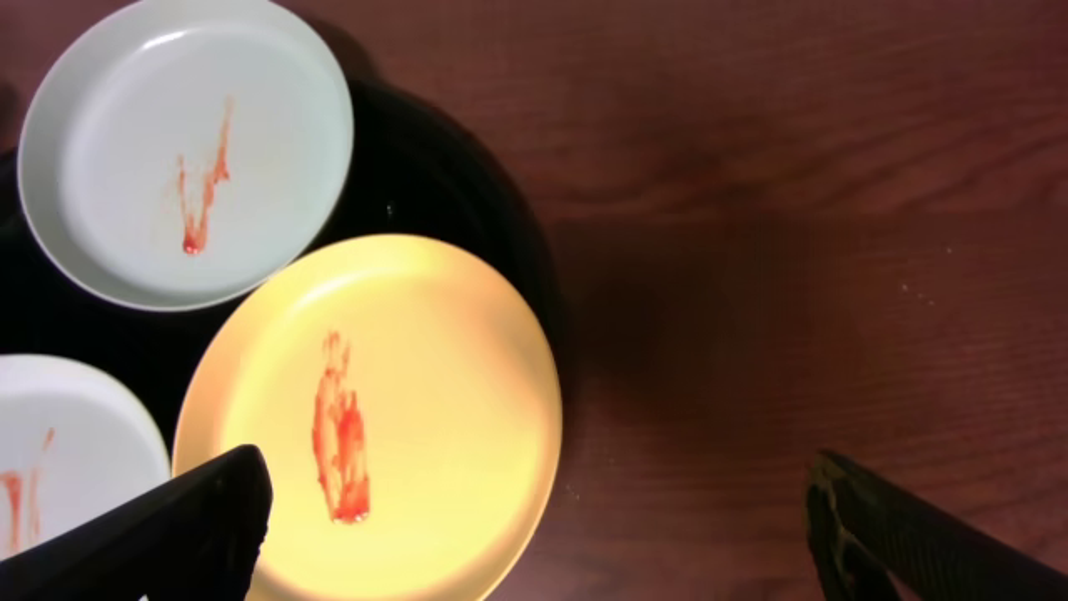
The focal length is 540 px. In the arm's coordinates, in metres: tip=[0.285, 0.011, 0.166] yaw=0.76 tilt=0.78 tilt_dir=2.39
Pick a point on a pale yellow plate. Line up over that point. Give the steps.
Pale yellow plate: at (451, 374)
Where the gripper would land: (549, 498)
Gap right in the picture ≈ -0.048 m
Gap up in the picture ≈ 0.055 m
Picture right, in the arm's axes = (cos(yaw), sin(yaw)) = (cos(0.76), sin(0.76)) = (0.725, 0.689)
Picture up, in the arm's axes = (-sin(yaw), cos(yaw)) = (-0.689, 0.725)
Move = gap right × picture right + gap up × picture up = -0.048 × (0.725, 0.689) + 0.055 × (-0.689, 0.725) = (-0.073, 0.007) m
New position = tip + move = (0.285, 0.011) + (-0.073, 0.007) = (0.212, 0.018) m
Length of the move = √((-0.073)² + 0.007²) = 0.073 m
Lined up already (within 0.02 m)? 0.073 ≥ 0.02, so no
